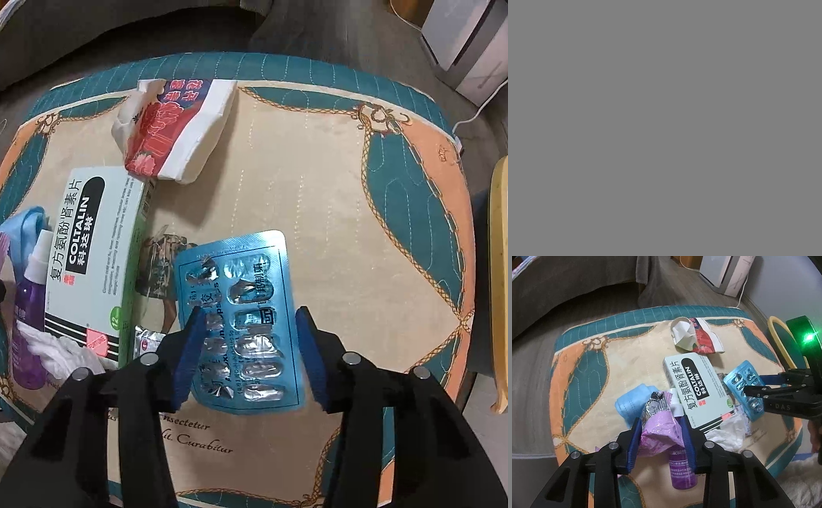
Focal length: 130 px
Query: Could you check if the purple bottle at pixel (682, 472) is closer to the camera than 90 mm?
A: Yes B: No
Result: B: No
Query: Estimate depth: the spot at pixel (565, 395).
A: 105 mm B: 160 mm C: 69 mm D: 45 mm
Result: B: 160 mm
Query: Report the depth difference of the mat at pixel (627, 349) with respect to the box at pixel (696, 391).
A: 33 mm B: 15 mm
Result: A: 33 mm
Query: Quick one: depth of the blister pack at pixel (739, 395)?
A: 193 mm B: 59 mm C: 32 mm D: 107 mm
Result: A: 193 mm
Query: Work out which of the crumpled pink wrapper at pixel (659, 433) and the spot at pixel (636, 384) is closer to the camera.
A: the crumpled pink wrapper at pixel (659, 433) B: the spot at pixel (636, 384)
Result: A: the crumpled pink wrapper at pixel (659, 433)
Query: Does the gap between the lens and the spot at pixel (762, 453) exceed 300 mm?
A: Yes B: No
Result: B: No
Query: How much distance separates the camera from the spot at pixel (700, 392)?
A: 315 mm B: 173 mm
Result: B: 173 mm
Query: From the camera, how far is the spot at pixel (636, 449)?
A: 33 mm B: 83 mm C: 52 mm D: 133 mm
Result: B: 83 mm
